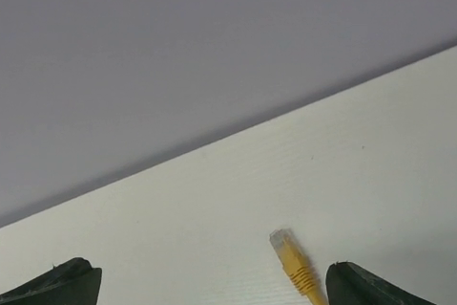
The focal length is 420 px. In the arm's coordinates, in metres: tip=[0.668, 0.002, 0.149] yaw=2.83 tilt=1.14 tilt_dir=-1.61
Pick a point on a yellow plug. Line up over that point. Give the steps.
Yellow plug: pixel (297, 264)
Spot straight below the gripper: (320, 278)
Error right in the picture ≈ -0.014 m
Error up in the picture ≈ 0.009 m
Picture right, in the arm's axes = (cos(yaw), sin(yaw)) = (cos(2.83), sin(2.83)) = (-0.952, 0.307)
Picture up, in the arm's axes = (-sin(yaw), cos(yaw)) = (-0.307, -0.952)
Move = error right × picture right + error up × picture up = -0.014 × (-0.952, 0.307) + 0.009 × (-0.307, -0.952) = (0.011, -0.013) m
Target = tip + move = (0.668, 0.002) + (0.011, -0.013) = (0.679, -0.011) m
Distance to move = √(0.011² + (-0.013)²) = 0.017 m
Lined up to begin with (within 0.02 m)? 0.017 < 0.02, so yes
